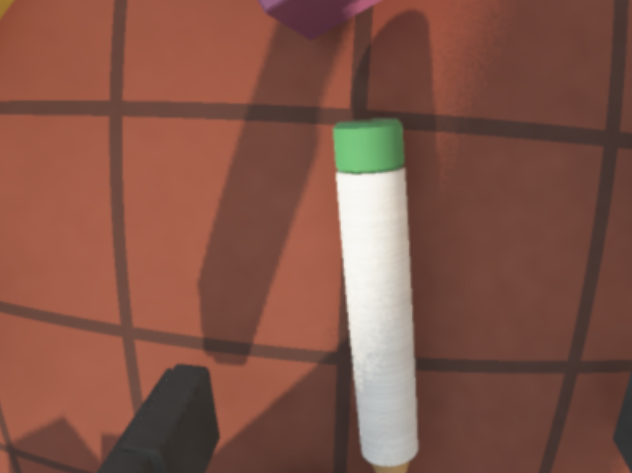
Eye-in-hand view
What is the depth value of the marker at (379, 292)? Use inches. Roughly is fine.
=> Somewhere near 4 in.
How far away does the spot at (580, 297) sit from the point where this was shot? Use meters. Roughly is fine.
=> 0.12 m.
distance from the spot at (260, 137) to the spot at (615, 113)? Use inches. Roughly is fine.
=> I'd say 3 in.
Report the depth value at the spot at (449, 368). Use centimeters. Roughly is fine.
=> Its depth is about 13 cm.
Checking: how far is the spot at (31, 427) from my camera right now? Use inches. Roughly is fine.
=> Roughly 6 in from the viewpoint.
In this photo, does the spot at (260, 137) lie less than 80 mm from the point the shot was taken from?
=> no
